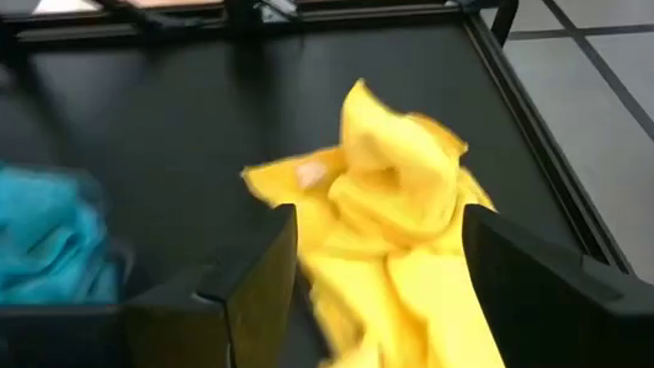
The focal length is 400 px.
- Tell me whether the blue towel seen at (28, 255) sits left of the fingers.
- yes
- How far must the fingertips go to be at the yellow cloth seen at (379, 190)?
- 8 inches
- how far ahead of the gripper tips is the blue towel along its axis
- 6 inches
